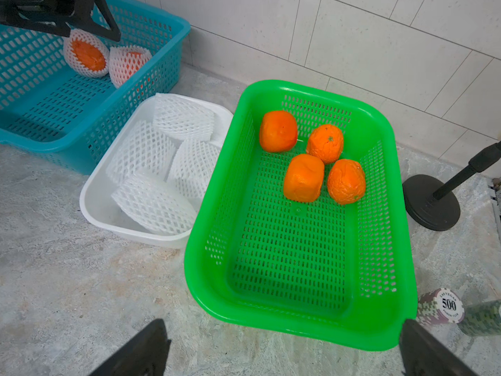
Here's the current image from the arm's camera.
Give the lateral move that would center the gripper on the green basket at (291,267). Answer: Just about 1.5 centimetres to the right.
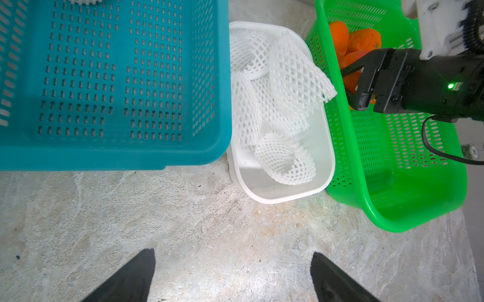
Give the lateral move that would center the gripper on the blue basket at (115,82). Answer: Just about 16.6 centimetres to the left.
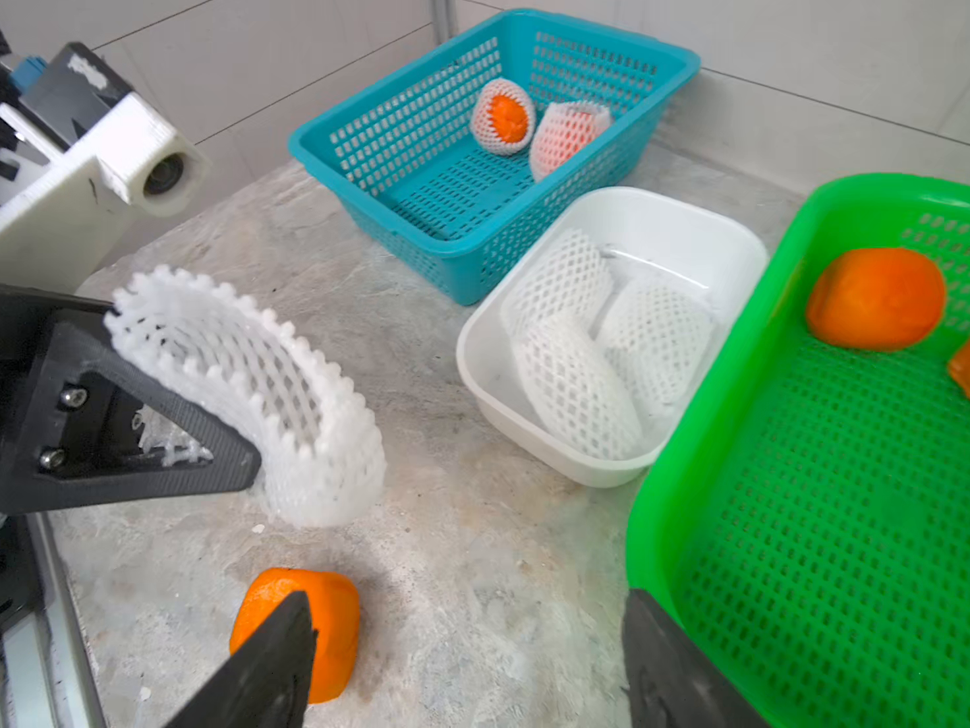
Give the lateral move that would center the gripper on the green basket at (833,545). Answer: Just about 23.7 centimetres to the right.
